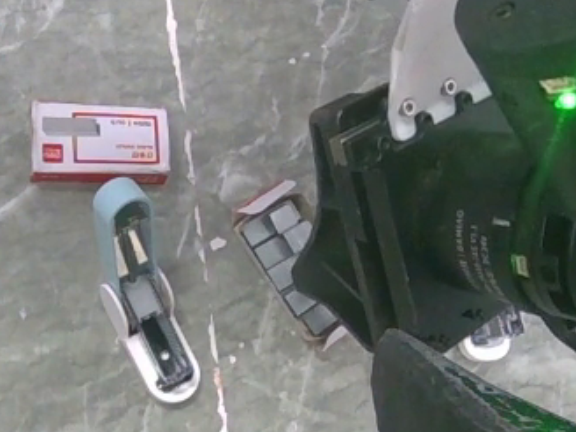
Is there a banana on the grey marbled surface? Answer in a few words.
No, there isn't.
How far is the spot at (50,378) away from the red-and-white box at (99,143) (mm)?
117 mm.
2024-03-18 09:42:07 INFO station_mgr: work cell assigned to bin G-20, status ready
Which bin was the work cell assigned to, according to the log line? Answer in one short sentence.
The work cell was assigned to bin G-20.
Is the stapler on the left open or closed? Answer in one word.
Open
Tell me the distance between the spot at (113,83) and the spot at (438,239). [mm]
213 mm.
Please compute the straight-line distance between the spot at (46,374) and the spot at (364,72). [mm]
254 mm.
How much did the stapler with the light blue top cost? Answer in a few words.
Can't tell from the photo.
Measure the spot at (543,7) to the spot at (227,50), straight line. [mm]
285 mm.
